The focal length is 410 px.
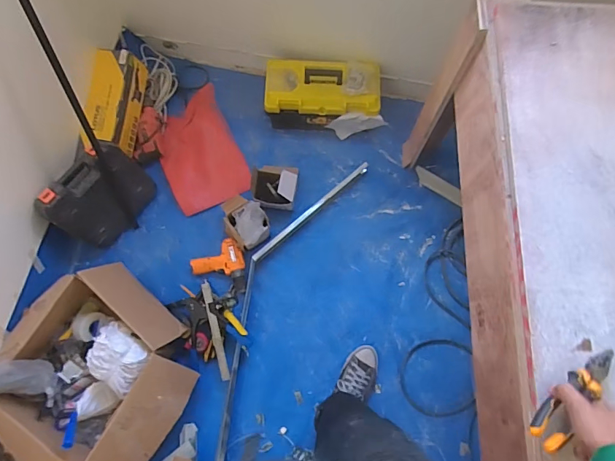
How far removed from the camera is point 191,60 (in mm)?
1546

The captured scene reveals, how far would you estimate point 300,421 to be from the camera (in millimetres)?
1286

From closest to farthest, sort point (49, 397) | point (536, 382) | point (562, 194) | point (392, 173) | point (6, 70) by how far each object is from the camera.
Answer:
point (536, 382) < point (562, 194) < point (6, 70) < point (49, 397) < point (392, 173)

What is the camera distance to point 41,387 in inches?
44.95

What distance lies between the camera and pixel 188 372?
1.204 meters

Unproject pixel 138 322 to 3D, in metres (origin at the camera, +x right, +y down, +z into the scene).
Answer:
(-0.489, 0.269, 1.204)

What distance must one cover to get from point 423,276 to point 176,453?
948 mm

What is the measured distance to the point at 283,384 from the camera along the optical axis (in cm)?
130.3

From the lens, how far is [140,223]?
140.2 cm

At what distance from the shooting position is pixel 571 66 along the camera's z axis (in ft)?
2.567

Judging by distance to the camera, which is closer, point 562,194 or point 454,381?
point 562,194

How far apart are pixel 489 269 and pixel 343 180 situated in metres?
0.750

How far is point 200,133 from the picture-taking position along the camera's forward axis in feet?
4.881

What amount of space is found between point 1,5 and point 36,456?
1.121 metres

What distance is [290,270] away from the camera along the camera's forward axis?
4.549ft

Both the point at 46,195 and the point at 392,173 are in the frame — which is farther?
the point at 392,173

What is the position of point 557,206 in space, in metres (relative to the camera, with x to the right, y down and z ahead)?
(0.452, -0.043, 0.718)

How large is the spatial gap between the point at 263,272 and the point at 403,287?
47.6cm

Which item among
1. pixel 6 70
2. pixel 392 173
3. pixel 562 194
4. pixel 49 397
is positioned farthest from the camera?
pixel 392 173

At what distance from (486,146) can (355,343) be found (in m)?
0.776

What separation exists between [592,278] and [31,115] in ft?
4.572

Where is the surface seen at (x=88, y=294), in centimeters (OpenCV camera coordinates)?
(-65.9, 19.3, 125.5)
